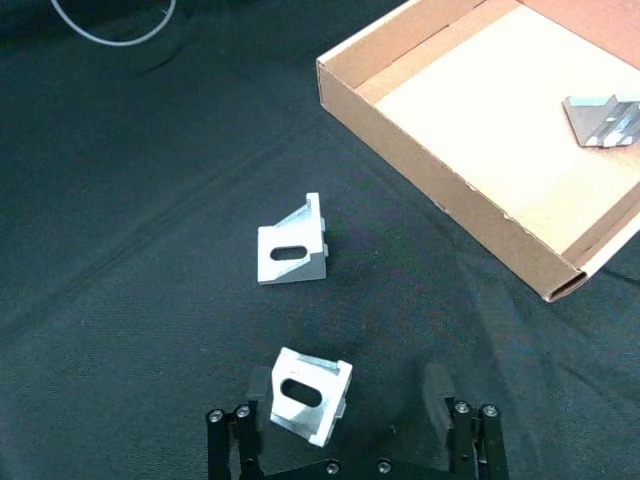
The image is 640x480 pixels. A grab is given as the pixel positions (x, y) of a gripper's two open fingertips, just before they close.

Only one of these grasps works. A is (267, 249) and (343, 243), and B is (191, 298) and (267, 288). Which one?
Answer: A

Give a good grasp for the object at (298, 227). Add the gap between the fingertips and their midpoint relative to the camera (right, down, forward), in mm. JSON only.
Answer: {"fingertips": [[293, 197], [311, 305]], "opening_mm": 70, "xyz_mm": [-10, 4, 228]}

